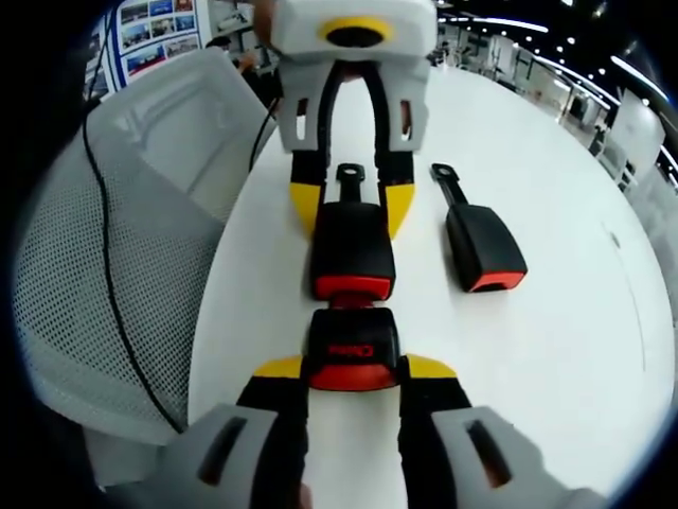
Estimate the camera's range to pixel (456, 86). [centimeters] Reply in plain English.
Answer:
The camera is separated from pixel (456, 86) by 53.6 cm.
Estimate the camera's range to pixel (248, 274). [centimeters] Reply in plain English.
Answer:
The camera is separated from pixel (248, 274) by 16.1 cm.
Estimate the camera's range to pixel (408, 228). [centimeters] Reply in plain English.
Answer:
The camera is separated from pixel (408, 228) by 18.2 cm.
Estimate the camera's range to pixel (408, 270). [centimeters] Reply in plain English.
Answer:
The camera is separated from pixel (408, 270) by 16.0 cm.
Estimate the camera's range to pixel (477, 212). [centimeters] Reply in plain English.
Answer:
The camera is separated from pixel (477, 212) by 15.9 cm.
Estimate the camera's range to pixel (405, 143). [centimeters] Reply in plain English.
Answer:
The camera is separated from pixel (405, 143) by 12.5 cm.
